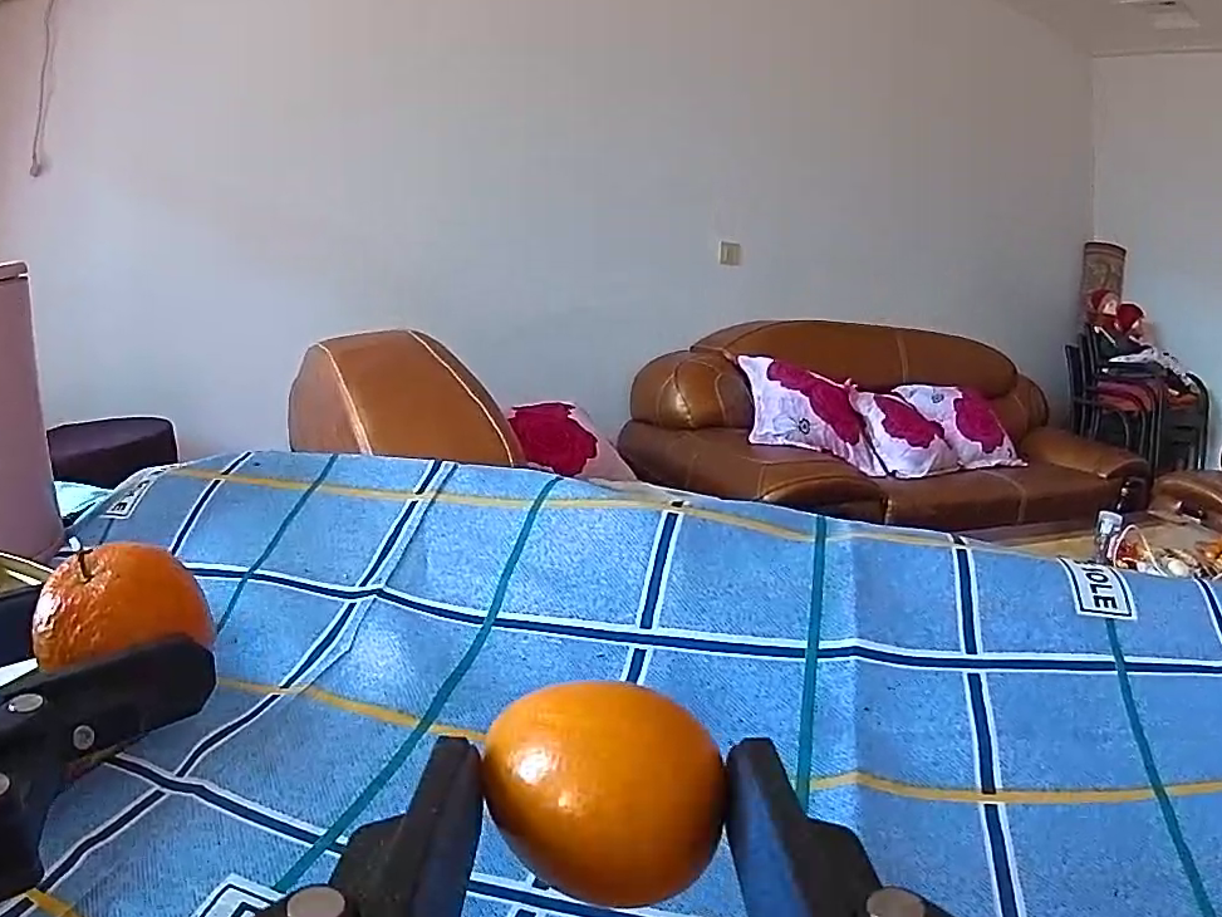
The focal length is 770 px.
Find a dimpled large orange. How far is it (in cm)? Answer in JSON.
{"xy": [605, 785], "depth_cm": 10.4}
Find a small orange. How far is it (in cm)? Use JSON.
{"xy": [111, 598], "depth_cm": 14.4}
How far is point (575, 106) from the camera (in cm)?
239.4
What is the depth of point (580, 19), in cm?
227.4
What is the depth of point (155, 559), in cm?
15.5
